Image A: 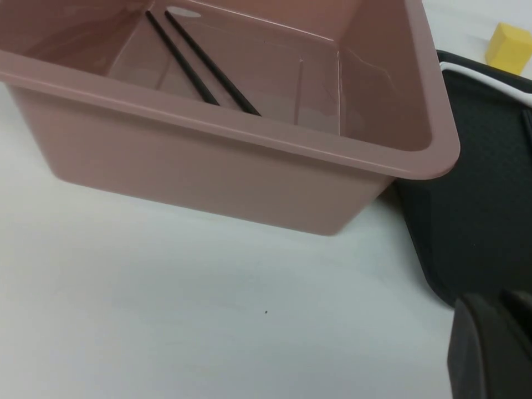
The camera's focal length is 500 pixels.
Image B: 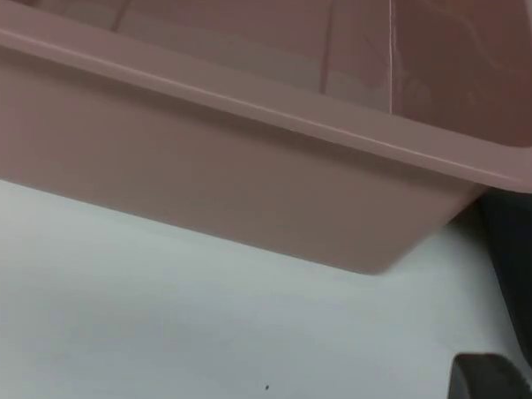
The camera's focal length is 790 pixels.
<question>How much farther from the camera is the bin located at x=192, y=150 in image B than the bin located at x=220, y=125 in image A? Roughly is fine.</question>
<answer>42 mm</answer>
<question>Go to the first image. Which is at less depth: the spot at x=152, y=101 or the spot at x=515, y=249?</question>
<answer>The spot at x=152, y=101</answer>
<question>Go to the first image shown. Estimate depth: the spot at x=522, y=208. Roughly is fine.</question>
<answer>Approx. 353 mm</answer>
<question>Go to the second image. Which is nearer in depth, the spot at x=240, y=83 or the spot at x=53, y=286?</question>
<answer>The spot at x=240, y=83</answer>
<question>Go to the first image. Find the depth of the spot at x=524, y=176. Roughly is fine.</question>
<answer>Approx. 380 mm</answer>
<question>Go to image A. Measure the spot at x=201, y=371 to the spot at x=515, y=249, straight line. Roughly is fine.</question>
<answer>Approx. 219 mm</answer>
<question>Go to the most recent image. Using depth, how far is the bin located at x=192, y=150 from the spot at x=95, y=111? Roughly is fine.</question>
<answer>Approx. 31 mm</answer>
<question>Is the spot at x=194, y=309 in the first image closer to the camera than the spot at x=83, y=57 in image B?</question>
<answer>No</answer>
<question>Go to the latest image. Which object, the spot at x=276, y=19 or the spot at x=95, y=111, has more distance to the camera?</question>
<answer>The spot at x=276, y=19</answer>
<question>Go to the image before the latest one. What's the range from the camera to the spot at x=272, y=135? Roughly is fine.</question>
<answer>Approx. 207 mm</answer>
